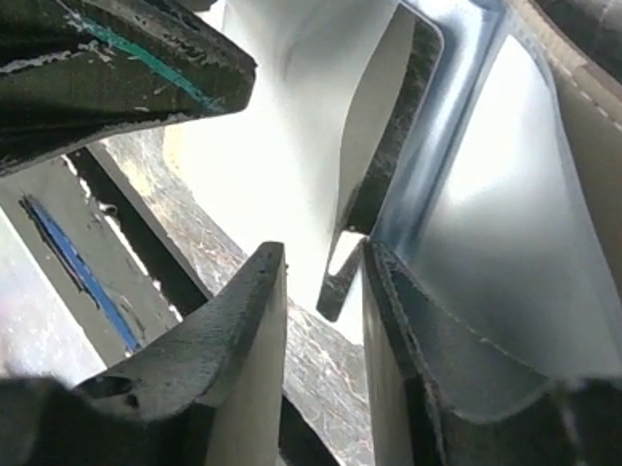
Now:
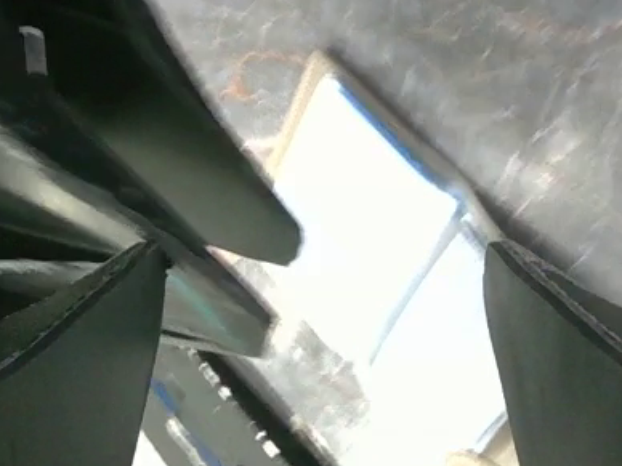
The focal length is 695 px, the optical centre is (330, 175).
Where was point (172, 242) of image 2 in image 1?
moved
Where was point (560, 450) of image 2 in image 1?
on the gripper
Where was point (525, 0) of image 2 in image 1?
out of view
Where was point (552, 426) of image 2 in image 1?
on the gripper
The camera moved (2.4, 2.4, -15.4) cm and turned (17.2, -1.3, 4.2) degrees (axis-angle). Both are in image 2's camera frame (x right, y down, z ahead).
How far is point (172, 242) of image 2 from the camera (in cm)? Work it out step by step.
In image 1: it moved, so can't triangulate
Estimated depth ≈ 15.2 cm
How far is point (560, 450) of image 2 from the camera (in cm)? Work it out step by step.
In image 1: it moves with the camera, so can't triangulate
Estimated depth ≈ 10.2 cm
